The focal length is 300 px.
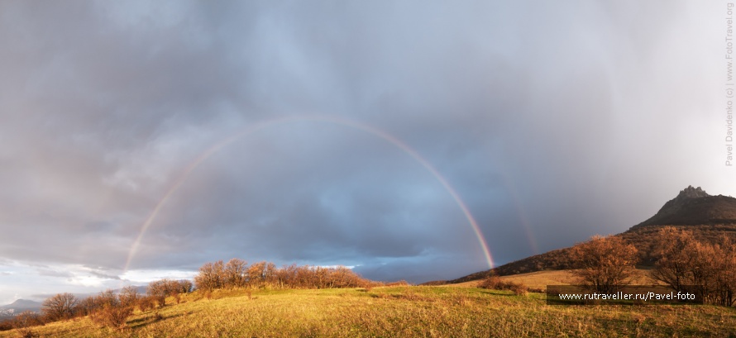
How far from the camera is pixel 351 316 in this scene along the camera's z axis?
29438mm

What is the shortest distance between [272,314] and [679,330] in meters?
33.6

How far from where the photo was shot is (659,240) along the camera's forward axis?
149 ft

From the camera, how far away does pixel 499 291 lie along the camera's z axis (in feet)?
175

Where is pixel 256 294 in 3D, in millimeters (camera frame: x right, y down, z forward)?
(-25358, 28658, 69438)

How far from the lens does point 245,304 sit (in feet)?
147

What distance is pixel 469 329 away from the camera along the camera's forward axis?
71.4 feet

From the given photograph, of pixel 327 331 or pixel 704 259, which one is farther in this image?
pixel 704 259

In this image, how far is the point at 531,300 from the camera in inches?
1574

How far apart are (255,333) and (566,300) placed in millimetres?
38503

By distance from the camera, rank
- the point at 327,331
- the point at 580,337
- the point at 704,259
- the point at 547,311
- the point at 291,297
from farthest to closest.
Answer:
1. the point at 291,297
2. the point at 704,259
3. the point at 547,311
4. the point at 327,331
5. the point at 580,337

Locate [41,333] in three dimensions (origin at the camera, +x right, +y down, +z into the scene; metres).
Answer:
(-35.18, 17.75, 32.84)

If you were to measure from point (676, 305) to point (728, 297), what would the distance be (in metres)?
12.1

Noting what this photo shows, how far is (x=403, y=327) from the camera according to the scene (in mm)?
23312

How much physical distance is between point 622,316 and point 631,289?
24411 millimetres

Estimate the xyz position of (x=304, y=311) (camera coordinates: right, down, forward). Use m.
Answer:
(-7.05, 15.85, 33.94)

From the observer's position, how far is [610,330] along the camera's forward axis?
2027cm

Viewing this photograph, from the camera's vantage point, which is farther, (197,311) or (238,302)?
(238,302)

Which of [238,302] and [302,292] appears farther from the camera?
[302,292]

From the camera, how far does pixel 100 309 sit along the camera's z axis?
124ft

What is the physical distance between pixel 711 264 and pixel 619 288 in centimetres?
1060

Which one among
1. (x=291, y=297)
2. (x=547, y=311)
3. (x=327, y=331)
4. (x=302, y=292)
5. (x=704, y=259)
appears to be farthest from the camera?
(x=302, y=292)

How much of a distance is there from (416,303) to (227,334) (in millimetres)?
22599
